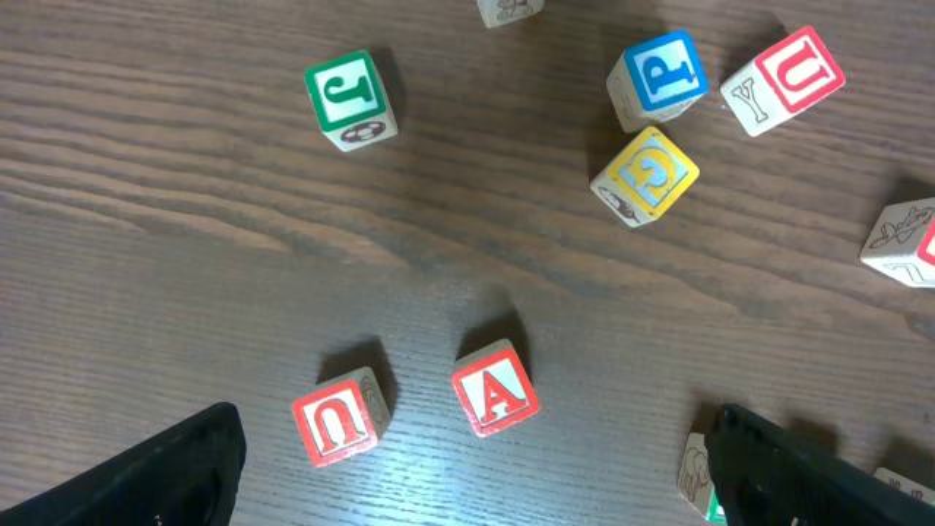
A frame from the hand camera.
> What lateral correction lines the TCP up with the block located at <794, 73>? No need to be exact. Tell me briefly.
Close to 14 centimetres to the right.
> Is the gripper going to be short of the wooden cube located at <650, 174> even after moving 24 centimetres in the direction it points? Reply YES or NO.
NO.
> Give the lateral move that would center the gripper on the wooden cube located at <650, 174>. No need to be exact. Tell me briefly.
About 8 centimetres to the right, I think.
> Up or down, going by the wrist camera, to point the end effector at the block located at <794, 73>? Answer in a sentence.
The answer is up.
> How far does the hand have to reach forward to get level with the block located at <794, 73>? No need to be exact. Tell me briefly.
Approximately 15 centimetres.
